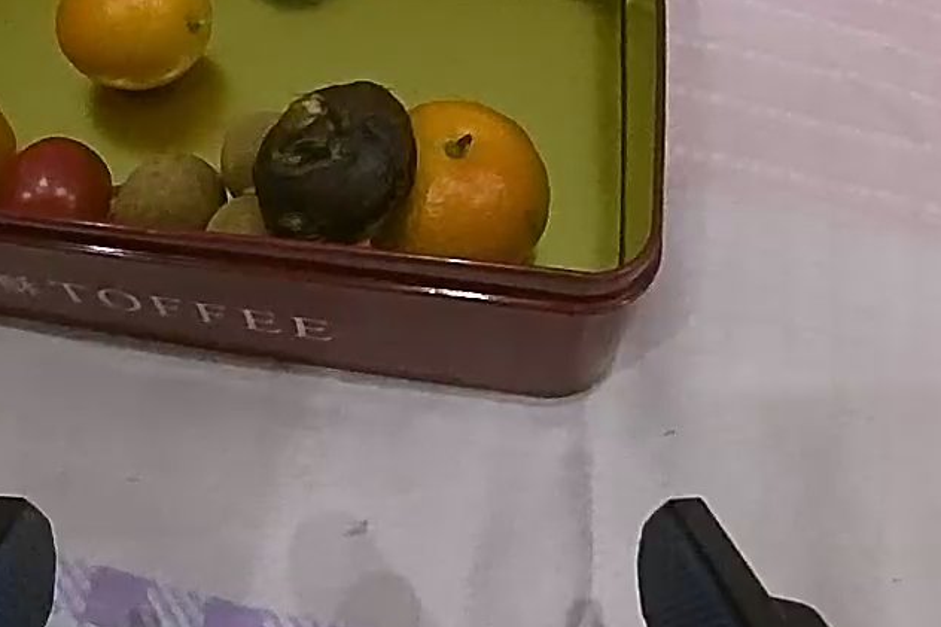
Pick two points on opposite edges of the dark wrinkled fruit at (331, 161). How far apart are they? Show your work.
Physical span: about 3.1 cm
Edge pixels: (256, 161), (414, 161)
Span in the image = 414 - 256 = 158 px
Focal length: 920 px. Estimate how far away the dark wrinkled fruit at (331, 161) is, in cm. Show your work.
Distance from the camera = focal length * physical span / span in the image = 920 * 3.1 / 158 = 18.1 cm
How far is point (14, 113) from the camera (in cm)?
24.2
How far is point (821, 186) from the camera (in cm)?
21.7
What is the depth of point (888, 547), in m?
0.172
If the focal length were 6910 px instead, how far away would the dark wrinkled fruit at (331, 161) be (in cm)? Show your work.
Distance from the camera = focal length * physical span / span in the image = 6910 * 3.1 / 158 = 135.6 cm
